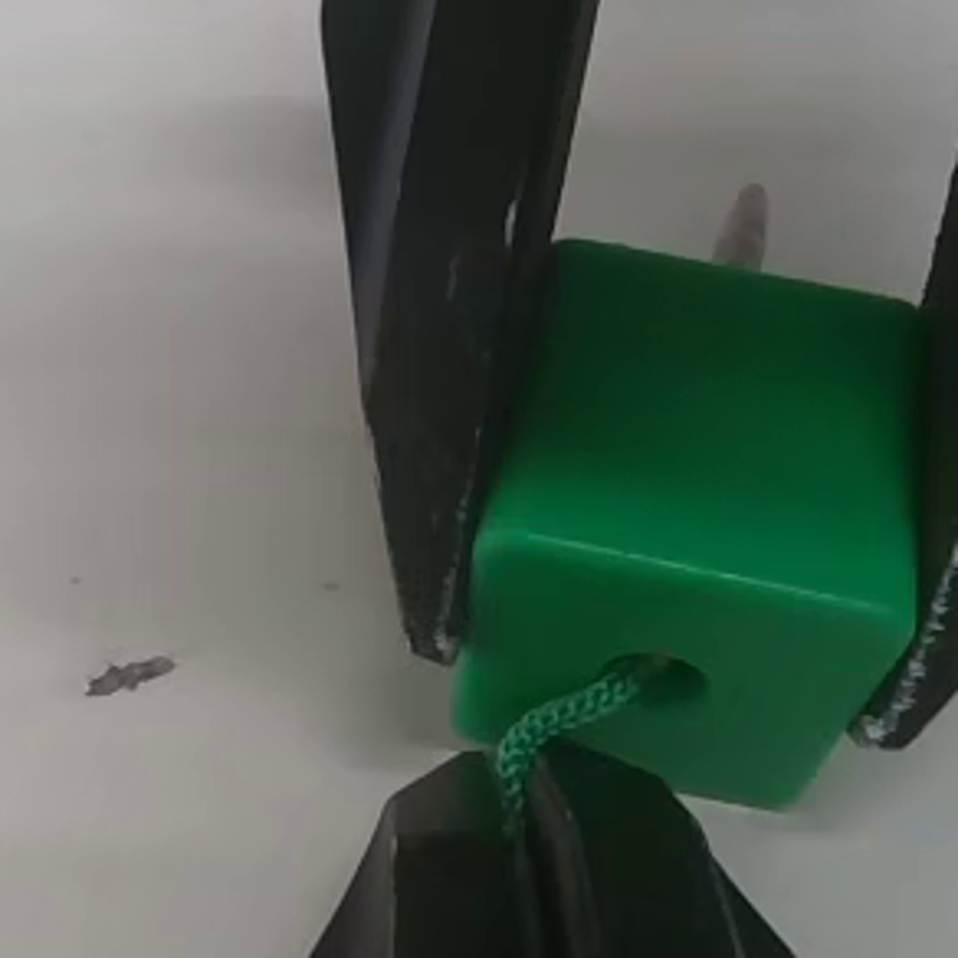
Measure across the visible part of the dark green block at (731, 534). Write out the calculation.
Actual size ~ 2.6 cm
Endpoints: (491, 486), (916, 571)
Size in pixels = sqrt((916 - 491)**2 + (571 - 486)**2) = 433 px
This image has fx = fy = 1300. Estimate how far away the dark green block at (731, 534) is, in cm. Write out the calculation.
Distance = focal length * actual size / size in pixels = 1300 * 2.6 / 433 = 7.8 cm
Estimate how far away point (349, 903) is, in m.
0.08
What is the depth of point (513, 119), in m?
0.07
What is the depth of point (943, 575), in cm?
7.7
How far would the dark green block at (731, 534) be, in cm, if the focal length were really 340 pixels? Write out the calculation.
Distance = focal length * actual size / size in pixels = 340 * 2.6 / 433 = 2.0 cm
